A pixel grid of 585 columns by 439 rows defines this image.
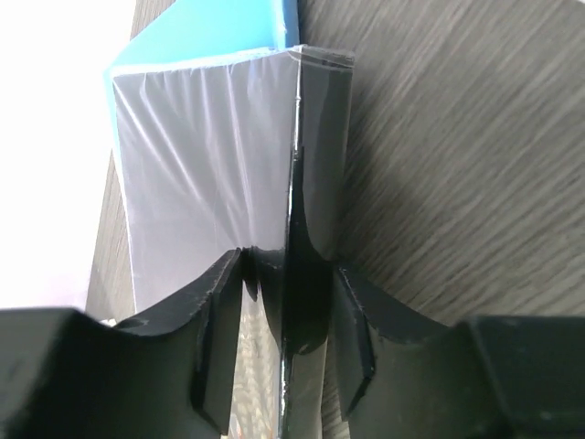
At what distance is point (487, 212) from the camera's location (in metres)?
0.11

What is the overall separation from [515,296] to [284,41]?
0.12 m

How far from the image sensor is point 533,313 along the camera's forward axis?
0.10 m

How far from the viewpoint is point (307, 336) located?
0.415ft

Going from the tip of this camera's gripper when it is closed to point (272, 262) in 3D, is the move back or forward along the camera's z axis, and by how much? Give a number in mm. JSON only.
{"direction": "back", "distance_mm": 21}

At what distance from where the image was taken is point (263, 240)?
142mm

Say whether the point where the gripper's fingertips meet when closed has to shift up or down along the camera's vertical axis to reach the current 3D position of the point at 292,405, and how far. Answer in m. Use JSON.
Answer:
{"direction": "down", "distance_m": 0.051}

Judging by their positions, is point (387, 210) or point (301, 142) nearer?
point (301, 142)

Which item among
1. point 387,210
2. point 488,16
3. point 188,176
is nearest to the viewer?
point 488,16

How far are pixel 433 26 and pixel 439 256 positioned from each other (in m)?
0.07

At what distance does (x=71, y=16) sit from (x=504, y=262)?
0.34 metres

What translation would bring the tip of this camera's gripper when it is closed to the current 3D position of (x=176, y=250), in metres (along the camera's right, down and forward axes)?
(-0.072, 0.002, 0.080)

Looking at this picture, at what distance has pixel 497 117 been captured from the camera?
0.10m

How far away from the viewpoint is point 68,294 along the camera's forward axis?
55.1 cm

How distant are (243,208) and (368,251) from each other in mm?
58

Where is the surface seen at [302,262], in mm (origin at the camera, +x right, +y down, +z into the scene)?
(3, 14, 119)

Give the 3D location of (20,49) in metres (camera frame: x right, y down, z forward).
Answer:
(-0.213, -0.132, 0.276)

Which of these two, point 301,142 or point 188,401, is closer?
point 188,401

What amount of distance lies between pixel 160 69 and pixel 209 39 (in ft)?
0.16

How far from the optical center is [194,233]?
20.6cm

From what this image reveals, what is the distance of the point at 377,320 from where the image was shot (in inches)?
3.11

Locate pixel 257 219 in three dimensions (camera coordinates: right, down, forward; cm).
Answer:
(-1.5, 0.0, 15.0)

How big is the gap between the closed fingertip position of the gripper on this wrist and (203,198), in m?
0.07

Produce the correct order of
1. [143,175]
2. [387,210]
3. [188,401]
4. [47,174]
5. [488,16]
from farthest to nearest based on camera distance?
1. [47,174]
2. [143,175]
3. [387,210]
4. [488,16]
5. [188,401]

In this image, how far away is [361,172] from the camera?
0.14 metres

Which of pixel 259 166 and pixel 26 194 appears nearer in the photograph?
pixel 259 166

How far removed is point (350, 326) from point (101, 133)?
0.38 meters
